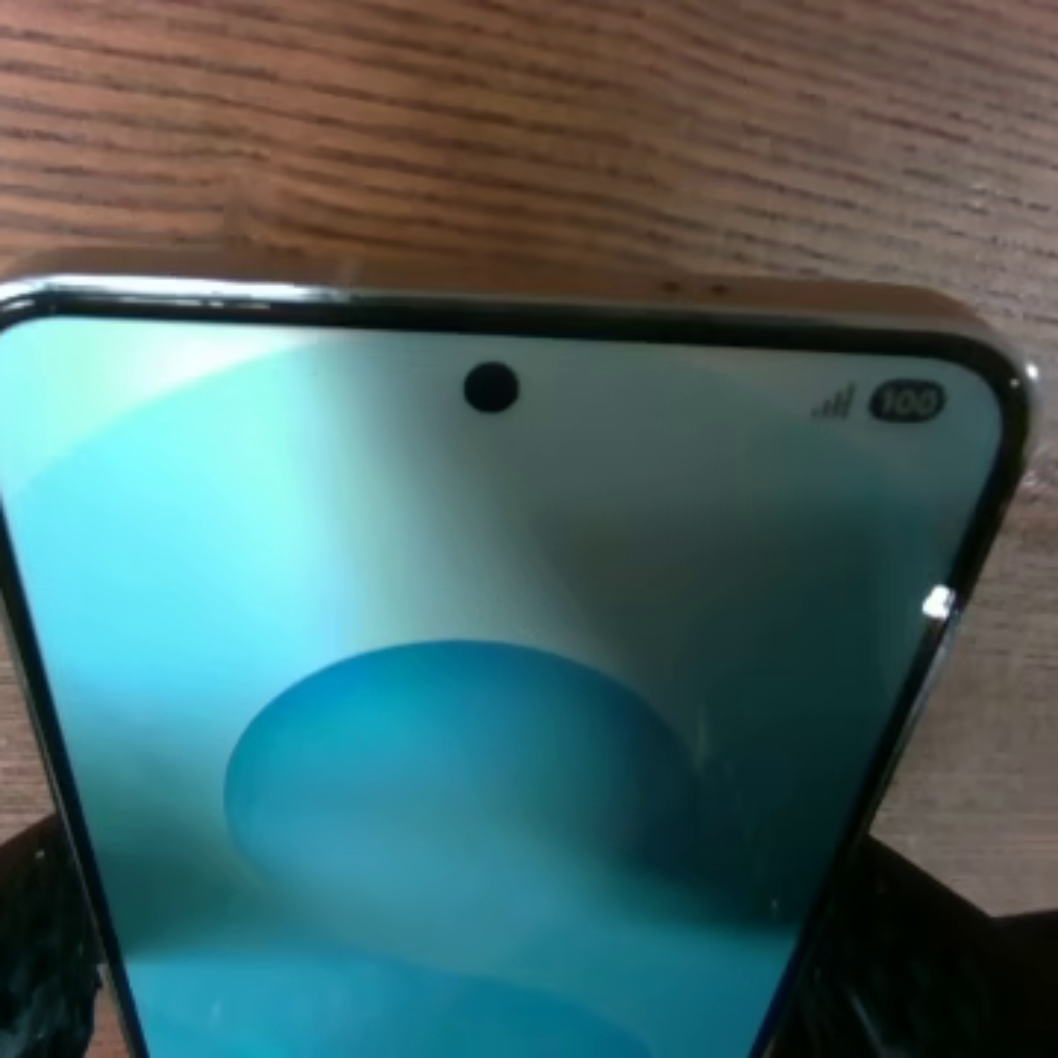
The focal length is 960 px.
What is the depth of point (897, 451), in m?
0.064
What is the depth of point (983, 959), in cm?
6.6
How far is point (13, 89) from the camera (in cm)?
9.1
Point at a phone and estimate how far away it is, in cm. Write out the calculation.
Location: (489, 553)
Endpoints: (16, 650), (927, 683)
Size in pixels = sqrt((927 - 16)^2 + (683 - 650)^2) = 912 px
Real size: about 7.0 cm
Distance = focal length * real size / size in pixels = 960 * 7.0 / 912 = 7.4 cm
